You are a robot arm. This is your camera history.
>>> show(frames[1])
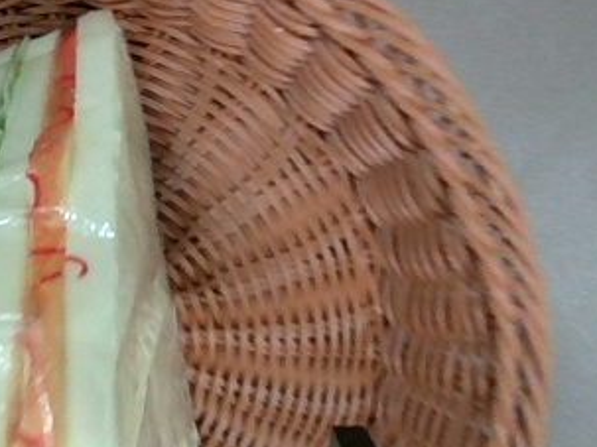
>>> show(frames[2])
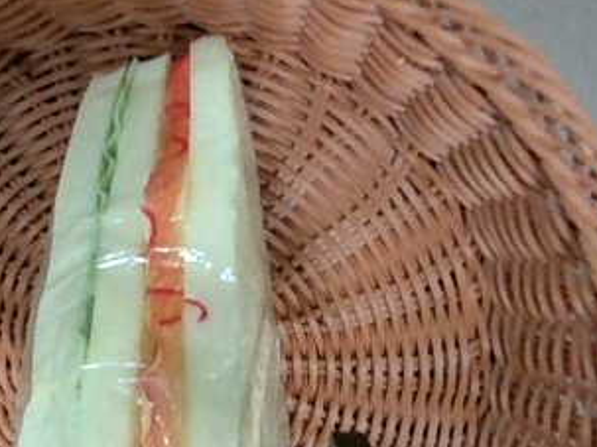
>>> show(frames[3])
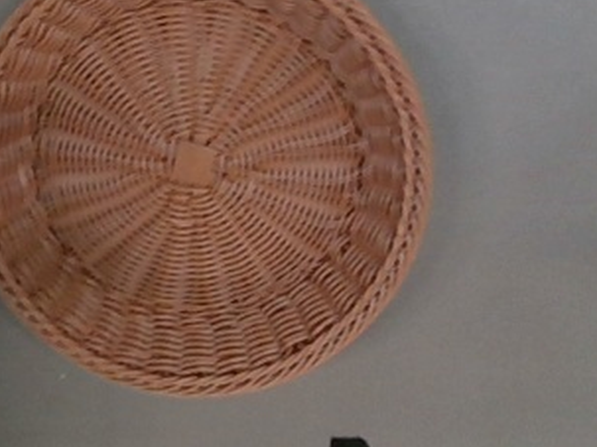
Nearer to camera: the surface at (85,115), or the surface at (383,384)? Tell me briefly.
It looks like the surface at (85,115) is nearer.
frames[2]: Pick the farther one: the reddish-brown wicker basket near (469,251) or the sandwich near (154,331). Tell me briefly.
That would be the reddish-brown wicker basket.
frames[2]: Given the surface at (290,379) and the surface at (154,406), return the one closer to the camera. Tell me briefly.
Looks like the surface at (154,406).
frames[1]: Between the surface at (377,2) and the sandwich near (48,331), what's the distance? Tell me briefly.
My estimate is 11.6 centimetres.
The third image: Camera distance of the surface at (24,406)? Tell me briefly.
Maybe 56.3 centimetres.
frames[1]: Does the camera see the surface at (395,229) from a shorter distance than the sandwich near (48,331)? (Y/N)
N
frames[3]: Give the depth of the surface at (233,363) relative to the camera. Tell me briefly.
51.6 centimetres.
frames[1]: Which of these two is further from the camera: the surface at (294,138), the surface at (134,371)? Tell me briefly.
The surface at (294,138) sits farther back.
